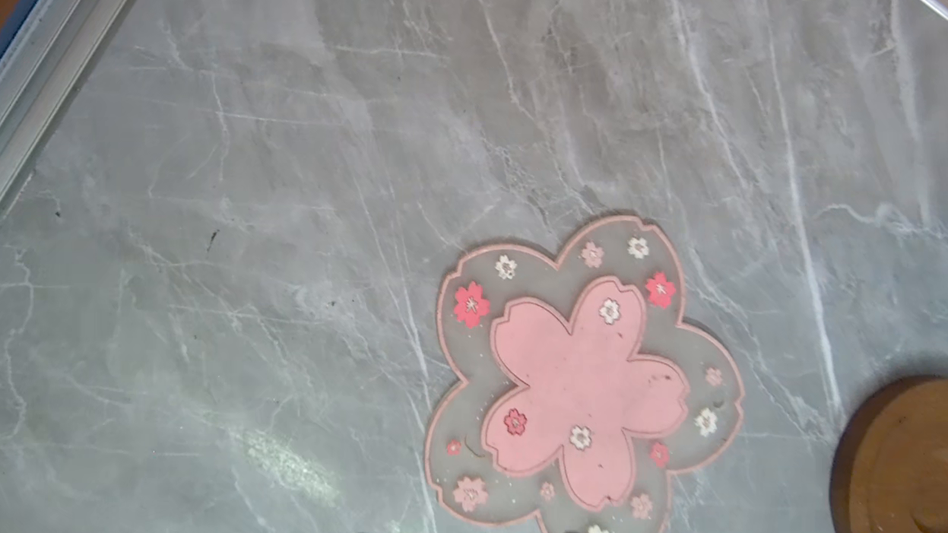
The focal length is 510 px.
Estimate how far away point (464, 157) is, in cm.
23.8
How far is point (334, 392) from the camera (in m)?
0.23
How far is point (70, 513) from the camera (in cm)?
21.6
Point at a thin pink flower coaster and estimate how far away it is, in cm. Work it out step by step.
Location: (594, 401)
Edges: (460, 379), (740, 402)
Size in the image = √((740 - 460)² + (402 - 379)²) = 281 px
Actual size ≈ 13.8 cm
Depth = focal length × actual size / size in the image = 510 × 13.8 / 281 = 25.0 cm
